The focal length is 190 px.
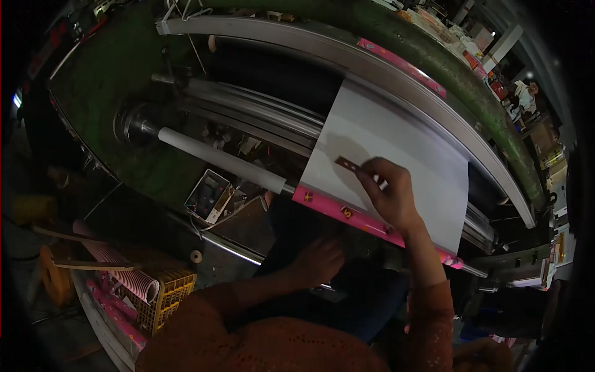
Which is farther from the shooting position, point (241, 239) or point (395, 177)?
point (241, 239)

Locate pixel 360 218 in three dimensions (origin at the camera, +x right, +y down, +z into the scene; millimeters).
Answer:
(120, 51, 315)

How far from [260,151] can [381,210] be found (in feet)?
2.780

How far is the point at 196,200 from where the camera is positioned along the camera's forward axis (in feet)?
2.628

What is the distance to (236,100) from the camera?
1.281 feet

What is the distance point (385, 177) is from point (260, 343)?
0.289 meters

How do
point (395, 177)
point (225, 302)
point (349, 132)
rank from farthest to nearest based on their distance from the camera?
point (349, 132)
point (225, 302)
point (395, 177)

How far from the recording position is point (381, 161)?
25.2 cm

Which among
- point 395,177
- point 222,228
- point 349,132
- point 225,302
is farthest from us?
point 222,228

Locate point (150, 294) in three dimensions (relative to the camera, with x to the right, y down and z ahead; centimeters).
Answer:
(-55.8, 41.5, 50.6)

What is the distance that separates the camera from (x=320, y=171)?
35.1cm

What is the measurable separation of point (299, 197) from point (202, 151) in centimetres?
20.3

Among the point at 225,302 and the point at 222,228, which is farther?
the point at 222,228

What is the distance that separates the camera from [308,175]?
1.146 feet

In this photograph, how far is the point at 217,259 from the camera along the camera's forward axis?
99.2 cm

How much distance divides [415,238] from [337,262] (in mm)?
160

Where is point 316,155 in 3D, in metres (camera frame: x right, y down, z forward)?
(0.047, -0.065, 0.359)

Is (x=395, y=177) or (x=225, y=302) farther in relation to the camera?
(x=225, y=302)

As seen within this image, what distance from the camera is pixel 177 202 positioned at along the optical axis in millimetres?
732

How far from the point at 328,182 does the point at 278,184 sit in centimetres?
9.5

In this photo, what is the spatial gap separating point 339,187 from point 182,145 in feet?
1.043

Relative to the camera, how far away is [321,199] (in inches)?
12.98

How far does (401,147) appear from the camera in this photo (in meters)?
0.395
